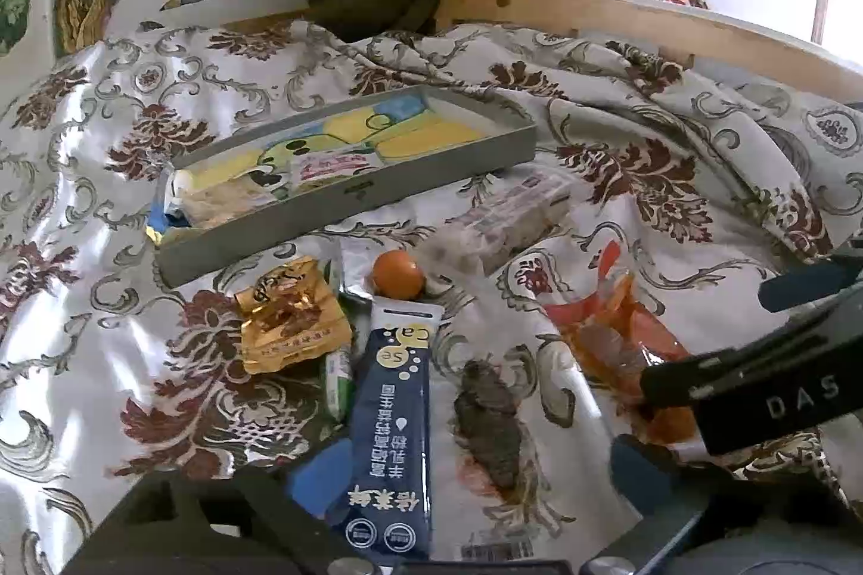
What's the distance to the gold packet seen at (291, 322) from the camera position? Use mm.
238 millimeters.

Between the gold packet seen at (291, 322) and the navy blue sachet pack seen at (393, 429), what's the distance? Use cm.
9.7 centimeters.

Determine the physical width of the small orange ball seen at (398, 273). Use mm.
35 millimeters.

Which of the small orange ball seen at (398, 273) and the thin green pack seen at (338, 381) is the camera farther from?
The small orange ball.

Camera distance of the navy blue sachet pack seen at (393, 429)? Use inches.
7.5 inches.

